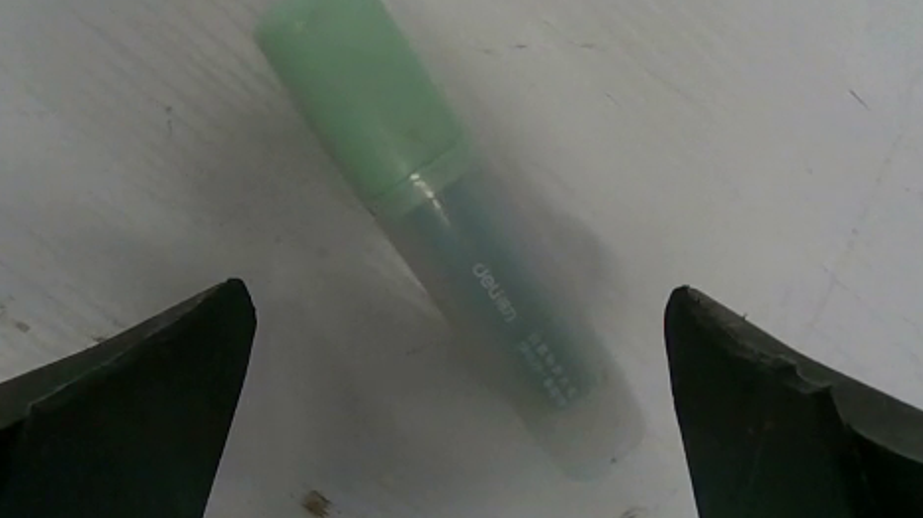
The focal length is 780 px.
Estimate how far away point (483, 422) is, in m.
0.172
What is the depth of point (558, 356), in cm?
15.9
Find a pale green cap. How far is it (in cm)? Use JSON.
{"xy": [333, 42], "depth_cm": 14.6}
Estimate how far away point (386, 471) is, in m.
0.168
